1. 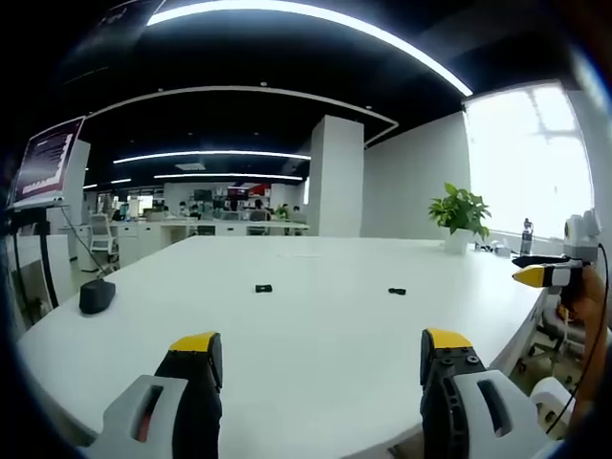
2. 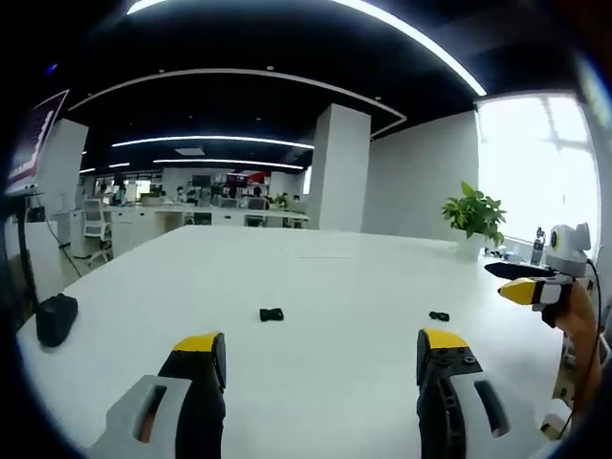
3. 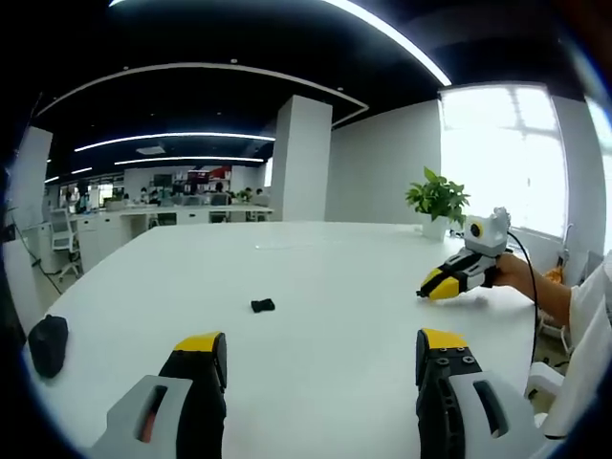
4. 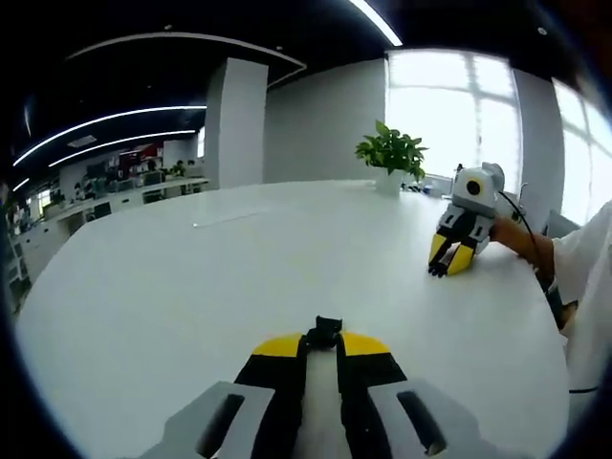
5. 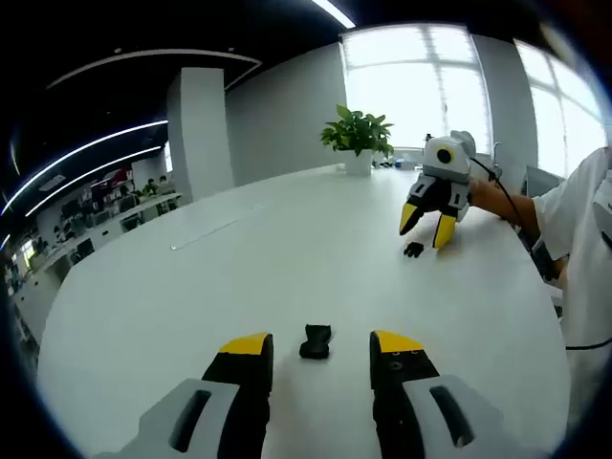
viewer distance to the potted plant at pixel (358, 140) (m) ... 0.89
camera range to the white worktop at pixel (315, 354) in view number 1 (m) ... 0.18
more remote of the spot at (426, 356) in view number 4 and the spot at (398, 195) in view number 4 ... spot at (398, 195) in view number 4
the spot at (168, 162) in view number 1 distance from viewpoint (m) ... 4.41
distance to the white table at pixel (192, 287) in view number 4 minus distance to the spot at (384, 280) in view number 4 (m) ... -0.03
